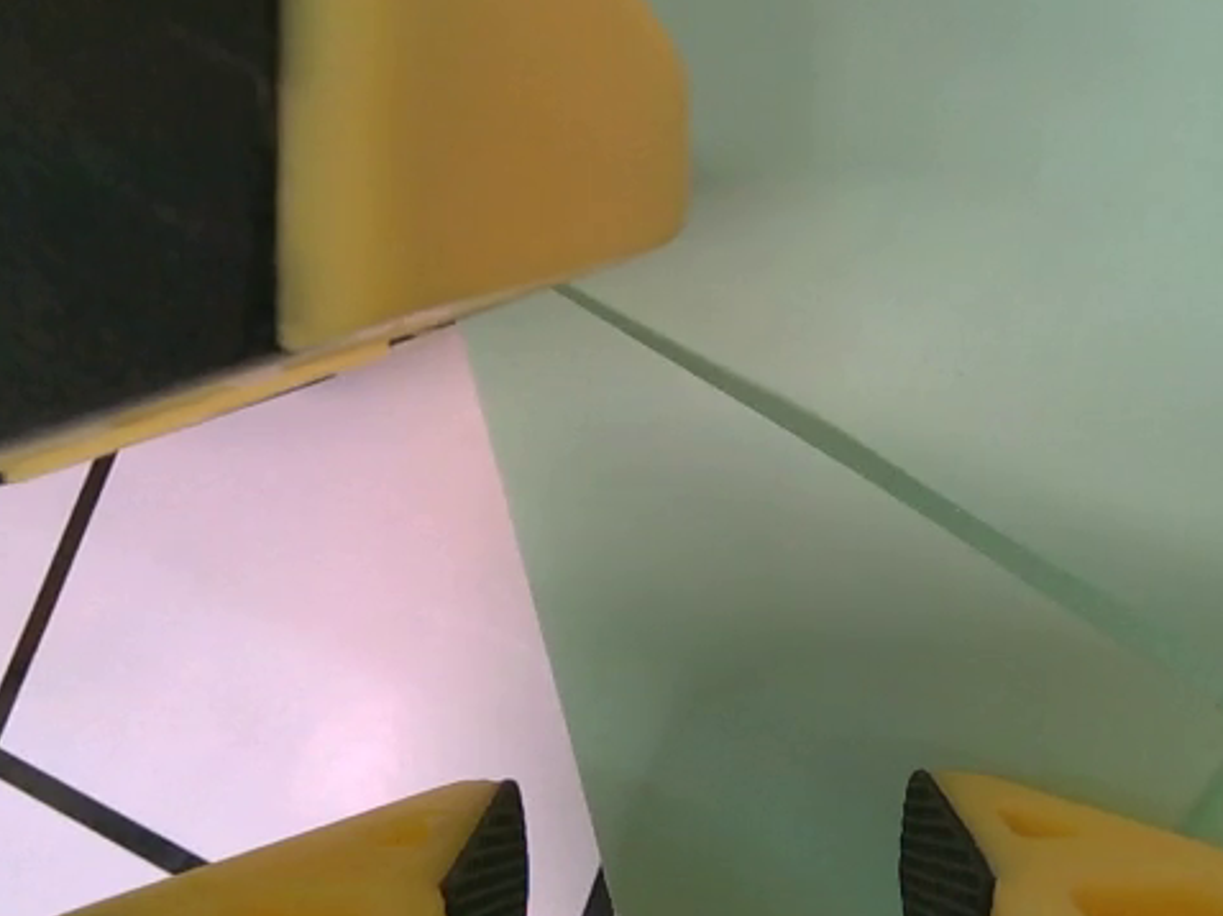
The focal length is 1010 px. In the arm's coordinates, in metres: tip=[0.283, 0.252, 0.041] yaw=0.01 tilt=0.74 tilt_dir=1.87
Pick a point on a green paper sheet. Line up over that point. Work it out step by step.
Green paper sheet: at (776, 640)
Going straight down, the gripper lands at: (774, 803)
Offset right in the picture ≈ 0.001 m
Offset up in the picture ≈ 0.019 m
Picture right, in the arm's axes = (cos(yaw), sin(yaw)) = (cos(0.01), sin(0.01)) = (1.000, 0.010)
Picture up, in the arm's axes = (-sin(yaw), cos(yaw)) = (-0.010, 1.000)
Move = offset right * picture right + offset up * picture up = 0.001 * (1.000, 0.010) + 0.019 * (-0.010, 1.000) = (0.001, 0.019) m
Goal = tip + move = (0.283, 0.252) + (0.001, 0.019) = (0.284, 0.271) m
Length of the move = sqrt(0.001^2 + 0.019^2) = 0.019 m
Already lined up (within 0.02 m)? 0.019 < 0.02, so yes
